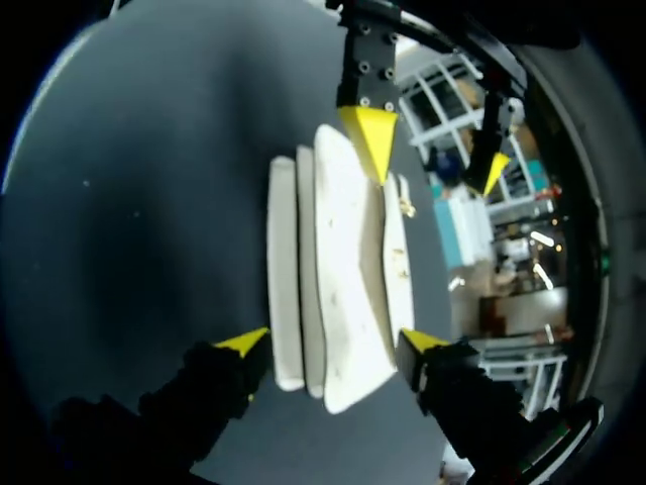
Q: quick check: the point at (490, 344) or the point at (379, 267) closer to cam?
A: point at (379, 267)
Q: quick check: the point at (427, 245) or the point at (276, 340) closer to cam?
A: point at (276, 340)
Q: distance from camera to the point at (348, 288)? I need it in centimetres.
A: 13.9
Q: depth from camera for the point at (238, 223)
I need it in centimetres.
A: 15.1
